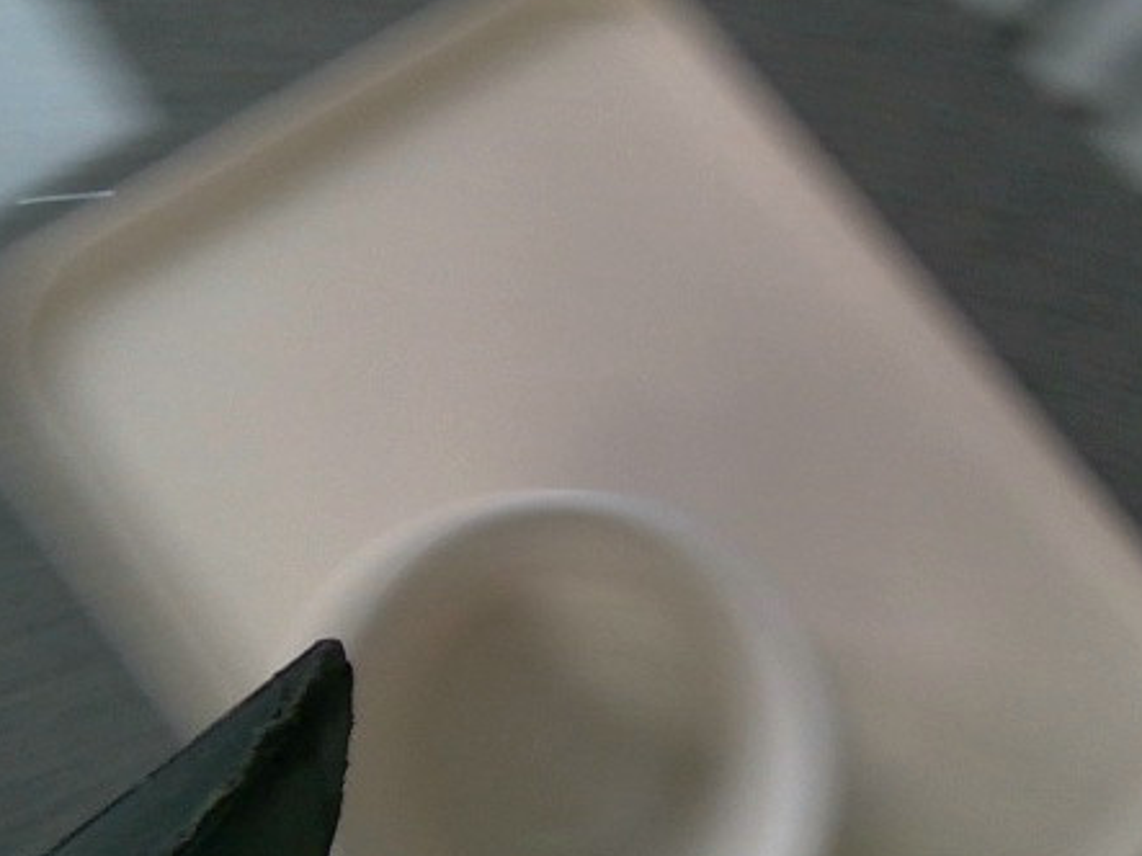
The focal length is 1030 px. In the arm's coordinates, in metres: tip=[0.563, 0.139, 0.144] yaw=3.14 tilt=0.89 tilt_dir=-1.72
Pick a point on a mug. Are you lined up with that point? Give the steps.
Mug: at (591, 792)
Where the gripper would land if lowered vertically: (576, 762)
Gap right in the picture ≈ 0.004 m
Gap up in the picture ≈ -0.007 m
Picture right, in the arm's axes = (cos(yaw), sin(yaw)) = (cos(3.14), sin(3.14)) = (-1.000, 0.002)
Picture up, in the arm's axes = (-sin(yaw), cos(yaw)) = (-0.002, -1.000)
Move = gap right × picture right + gap up × picture up = 0.004 × (-1.000, 0.002) + (-0.007) × (-0.002, -1.000) = (-0.004, 0.007) m
Target = tip + move = (0.563, 0.139) + (-0.004, 0.007) = (0.559, 0.146) m
Distance to move = √((-0.004)² + 0.007²) = 0.008 m
Lined up (within 0.02 m)? 0.008 < 0.02, so yes
